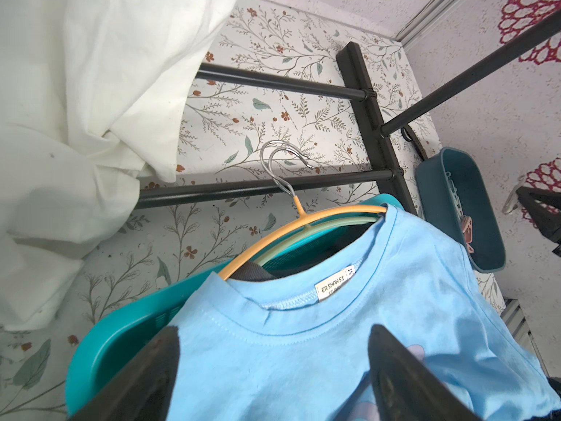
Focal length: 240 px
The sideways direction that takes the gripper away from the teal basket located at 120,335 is right.
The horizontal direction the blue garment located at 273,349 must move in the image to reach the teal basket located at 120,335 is left.
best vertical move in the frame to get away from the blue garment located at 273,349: up
